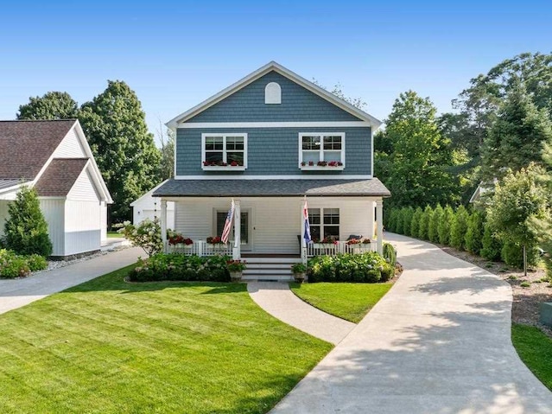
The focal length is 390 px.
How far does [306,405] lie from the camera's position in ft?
17.4

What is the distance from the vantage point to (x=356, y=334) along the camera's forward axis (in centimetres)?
835

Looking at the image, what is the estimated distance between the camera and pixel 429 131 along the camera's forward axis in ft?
134

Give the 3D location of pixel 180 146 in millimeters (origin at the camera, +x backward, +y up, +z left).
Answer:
(-17449, 2713, 4300)

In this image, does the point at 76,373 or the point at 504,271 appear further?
the point at 504,271

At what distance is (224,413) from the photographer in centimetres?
505

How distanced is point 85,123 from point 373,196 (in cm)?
3402

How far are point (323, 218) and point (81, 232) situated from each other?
12321 mm

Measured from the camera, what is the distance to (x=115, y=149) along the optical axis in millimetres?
40045

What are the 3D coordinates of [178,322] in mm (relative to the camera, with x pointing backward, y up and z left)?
(-9052, -2693, 2271)

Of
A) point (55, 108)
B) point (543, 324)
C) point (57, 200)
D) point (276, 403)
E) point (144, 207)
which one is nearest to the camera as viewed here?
point (276, 403)

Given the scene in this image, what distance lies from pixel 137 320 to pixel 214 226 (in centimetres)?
883

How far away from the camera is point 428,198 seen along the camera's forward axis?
40.1 meters

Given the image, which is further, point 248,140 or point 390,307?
point 248,140

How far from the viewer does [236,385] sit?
585cm

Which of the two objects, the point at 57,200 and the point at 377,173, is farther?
the point at 377,173

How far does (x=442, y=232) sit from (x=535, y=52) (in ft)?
101

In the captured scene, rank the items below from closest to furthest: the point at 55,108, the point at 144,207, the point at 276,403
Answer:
the point at 276,403, the point at 144,207, the point at 55,108

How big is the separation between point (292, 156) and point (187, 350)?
37.2ft

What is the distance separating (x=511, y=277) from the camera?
46.0 feet

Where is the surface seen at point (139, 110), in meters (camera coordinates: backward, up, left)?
(-42.98, 10.69, 15.08)

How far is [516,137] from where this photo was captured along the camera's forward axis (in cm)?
2173

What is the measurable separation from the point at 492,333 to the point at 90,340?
8403mm
